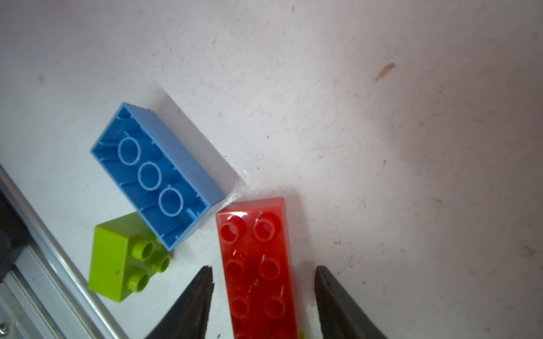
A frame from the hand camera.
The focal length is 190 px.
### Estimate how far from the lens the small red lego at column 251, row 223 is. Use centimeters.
8.6 centimeters

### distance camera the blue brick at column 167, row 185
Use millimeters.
96 millimeters

